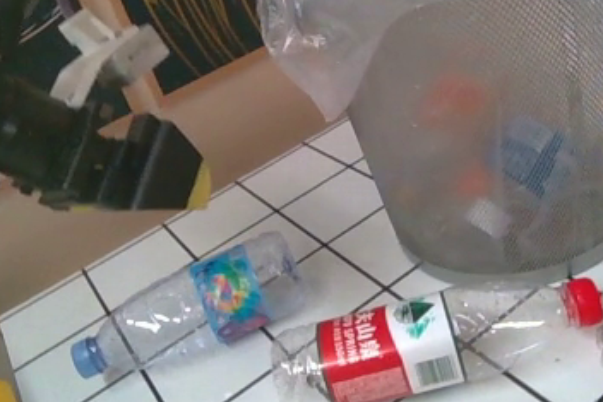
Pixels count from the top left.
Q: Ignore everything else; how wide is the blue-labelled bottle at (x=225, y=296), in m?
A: 0.069 meters
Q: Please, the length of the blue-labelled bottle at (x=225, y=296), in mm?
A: 198 millimeters
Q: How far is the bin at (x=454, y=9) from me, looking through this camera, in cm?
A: 39.0 centimeters
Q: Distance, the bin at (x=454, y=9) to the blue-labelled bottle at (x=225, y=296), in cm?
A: 29.2 centimeters
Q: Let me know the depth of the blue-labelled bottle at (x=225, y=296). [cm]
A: 54.0 centimeters
